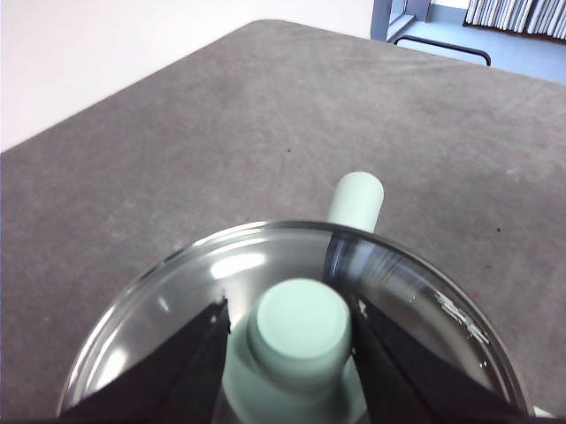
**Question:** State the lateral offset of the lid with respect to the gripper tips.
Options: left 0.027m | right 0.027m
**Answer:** left 0.027m

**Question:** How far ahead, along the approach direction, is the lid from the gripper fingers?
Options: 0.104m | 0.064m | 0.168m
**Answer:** 0.064m

